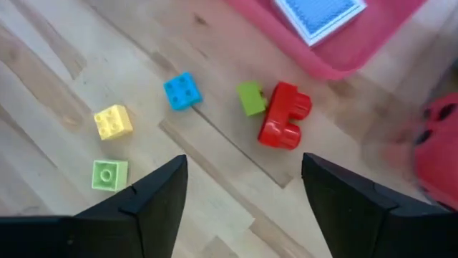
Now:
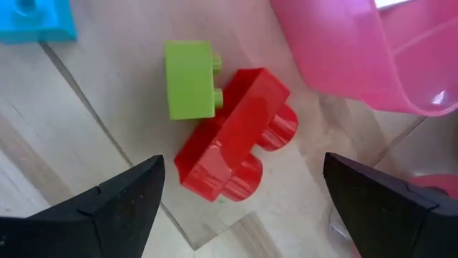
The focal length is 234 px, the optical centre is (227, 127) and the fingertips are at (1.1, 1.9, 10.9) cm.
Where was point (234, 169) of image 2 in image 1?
[282, 132]
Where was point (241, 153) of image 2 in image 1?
[283, 123]
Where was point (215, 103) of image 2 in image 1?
[263, 104]
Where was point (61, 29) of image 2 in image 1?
[198, 97]
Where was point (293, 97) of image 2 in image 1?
[310, 89]
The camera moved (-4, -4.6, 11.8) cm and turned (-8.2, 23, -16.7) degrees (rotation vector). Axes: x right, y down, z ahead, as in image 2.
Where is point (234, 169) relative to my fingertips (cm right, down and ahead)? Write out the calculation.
Match in image 1: (282, 132)
Lens distortion: small
With the camera's turn undone = (282, 132) rotated by (8.2, -23, 16.7) degrees = (189, 100)
Parallax in y = 100 − 169 = -69 px
Pixels from centre = 100 − 127 = -27 px
Depth = (focal length × move down − pixels from centre × move ahead) ÷ parallax = (234 × (-4.6) − (-27) × 11.8) ÷ (-69) = (-1076.4 − (-318.6)) ÷ (-69) = -757.8 ÷ (-69) = 11.0 cm
Right of the camera = (x − centre x) × depth ÷ focal length = (234 − 227) × 11.0 ÷ 234 = 0.3 cm
Down from the camera = (y − centre y) × depth ÷ focal length = (169 − 127) × 11.0 ÷ 234 = 2.0 cm
From the fingertips = (right, down, depth) − fingertips = (0.3, 2.0, 11.0) − (1.1, 1.9, 10.9) = (-0.8, 0.1, 0.1) cm
Between the fingers? yes
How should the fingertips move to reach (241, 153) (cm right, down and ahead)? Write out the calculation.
Match in image 1: (283, 123)
Lens distortion: small
With the camera's turn undone = (283, 123) rotated by (8.2, -23, 16.7) degrees = (193, 92)
Parallax in y = 92 − 153 = -61 px
Pixels from centre = 92 − 127 = -35 px
Depth = (focal length × move down − pixels from centre × move ahead) ÷ parallax = (234 × (-4.6) − (-35) × 11.8) ÷ (-61) = (-1076.4 − (-413)) ÷ (-61) = -663.4 ÷ (-61) = 10.9 cm
Right of the camera = (x − centre x) × depth ÷ focal length = (241 − 227) × 10.9 ÷ 234 = 0.7 cm
Down from the camera = (y − centre y) × depth ÷ focal length = (153 − 127) × 10.9 ÷ 234 = 1.2 cm
From the fingertips = (right, down, depth) − fingertips = (0.7, 1.2, 10.9) − (1.1, 1.9, 10.9) = (-0.4, -0.7, 0.0) cm
Between the fingers? yes
